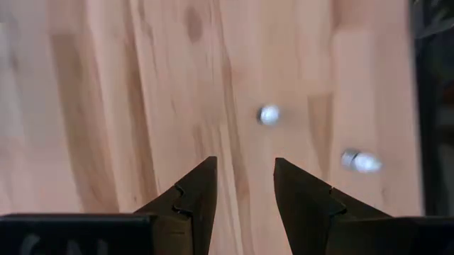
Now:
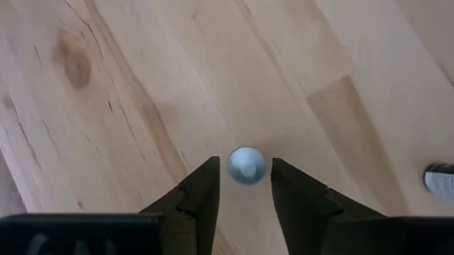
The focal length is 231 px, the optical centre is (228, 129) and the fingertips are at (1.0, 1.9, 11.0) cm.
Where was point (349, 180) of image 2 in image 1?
[312, 147]
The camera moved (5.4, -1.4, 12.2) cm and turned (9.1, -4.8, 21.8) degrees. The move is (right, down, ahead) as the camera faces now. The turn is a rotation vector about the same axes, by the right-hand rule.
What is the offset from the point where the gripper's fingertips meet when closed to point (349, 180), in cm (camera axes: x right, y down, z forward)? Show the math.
Same point in image 1: (312, 147)
Lens distortion: small, but the shift is too small to rely on once the turn is undone
Depth by eye ≈ 14.0 cm
Right of the camera = (x - centre x) · depth / focal length = (349 - 228) · 14.0 / 231 = 7.3 cm
Down from the camera = (y - centre y) · depth / focal length = (180 - 129) · 14.0 / 231 = 3.1 cm
From the fingertips = (right, down, depth) - fingertips = (7.3, 3.1, 14.0) - (1.0, 1.9, 11.0) = (6.3, 1.2, 3.0) cm
Between the fingers? no
